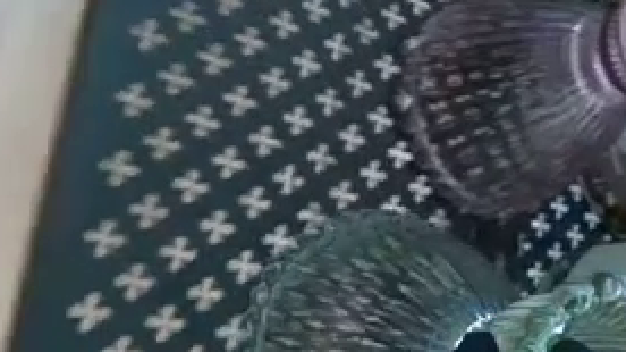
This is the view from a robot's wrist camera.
* **depth of the spot at <570, 10>:** 19.4 cm.
* **the spot at <327, 132> distance from viewpoint:** 19.4 cm.
* **est. distance the spot at <570, 10> to the spot at <327, 132>:** 7.4 cm.
